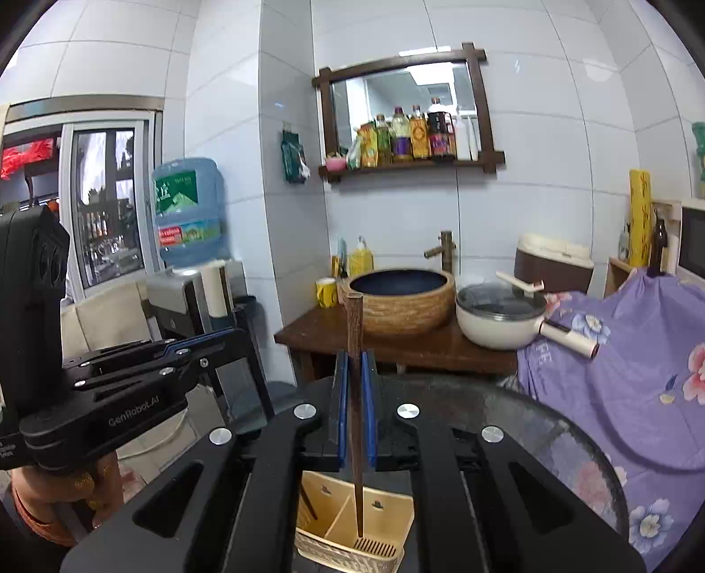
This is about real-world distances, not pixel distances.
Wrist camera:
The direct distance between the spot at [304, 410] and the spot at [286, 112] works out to 1.14 metres.
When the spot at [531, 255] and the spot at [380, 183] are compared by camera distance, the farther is the spot at [380, 183].
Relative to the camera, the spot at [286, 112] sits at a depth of 0.91 metres.
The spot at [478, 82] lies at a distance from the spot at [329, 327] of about 1.13 metres.
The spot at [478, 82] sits 0.77 metres from the camera.
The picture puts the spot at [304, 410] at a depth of 0.08 metres.
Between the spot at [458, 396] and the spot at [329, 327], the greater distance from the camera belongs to the spot at [329, 327].
